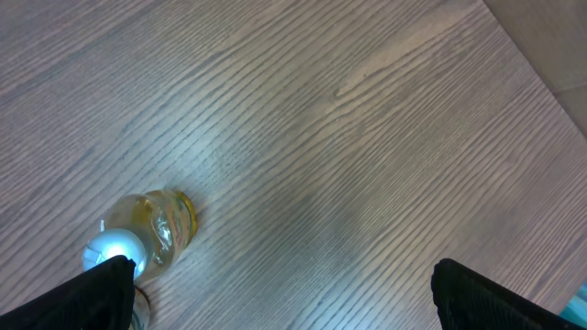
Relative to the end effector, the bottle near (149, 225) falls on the left.
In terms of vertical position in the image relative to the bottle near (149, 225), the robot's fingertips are further down.
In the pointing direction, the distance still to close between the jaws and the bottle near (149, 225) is 3.3in.
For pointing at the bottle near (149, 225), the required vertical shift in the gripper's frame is down.
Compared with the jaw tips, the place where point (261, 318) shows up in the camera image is lower.
